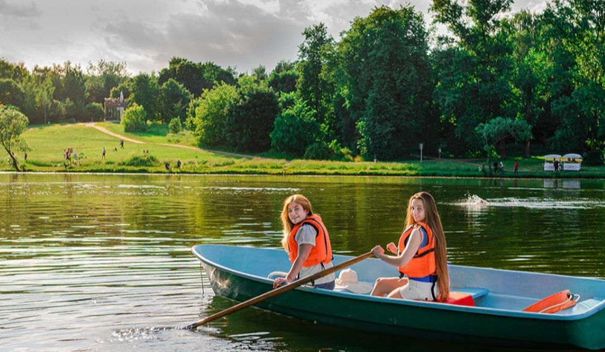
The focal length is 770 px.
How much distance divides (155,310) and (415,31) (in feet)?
228

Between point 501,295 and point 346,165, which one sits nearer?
point 501,295

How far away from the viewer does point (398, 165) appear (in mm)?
62047

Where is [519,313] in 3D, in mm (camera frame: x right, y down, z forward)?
(2345, 1486, 8295)

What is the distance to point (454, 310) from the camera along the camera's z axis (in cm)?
866

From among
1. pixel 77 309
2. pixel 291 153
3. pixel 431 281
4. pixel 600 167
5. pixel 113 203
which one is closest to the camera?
pixel 431 281

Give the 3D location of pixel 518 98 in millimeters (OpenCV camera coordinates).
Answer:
(19864, -7136, 70630)

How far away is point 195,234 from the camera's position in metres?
21.1

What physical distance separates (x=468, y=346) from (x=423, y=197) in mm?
1920

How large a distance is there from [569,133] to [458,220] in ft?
148

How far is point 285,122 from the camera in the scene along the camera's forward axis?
77.9m

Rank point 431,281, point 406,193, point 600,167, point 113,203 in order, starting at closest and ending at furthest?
point 431,281 → point 113,203 → point 406,193 → point 600,167

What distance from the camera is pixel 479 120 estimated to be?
68.4 metres

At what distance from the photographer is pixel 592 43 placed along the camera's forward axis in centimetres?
6541

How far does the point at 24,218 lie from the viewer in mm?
25408

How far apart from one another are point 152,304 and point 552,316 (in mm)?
5966

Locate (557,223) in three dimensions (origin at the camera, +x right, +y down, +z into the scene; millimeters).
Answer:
(8036, 1505, 24143)

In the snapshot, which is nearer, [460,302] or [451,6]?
[460,302]

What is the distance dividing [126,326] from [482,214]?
63.6ft

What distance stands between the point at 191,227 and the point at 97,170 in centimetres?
4540

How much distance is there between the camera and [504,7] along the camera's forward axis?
70.6 m

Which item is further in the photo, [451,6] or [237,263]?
[451,6]

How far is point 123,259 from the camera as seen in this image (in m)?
16.1
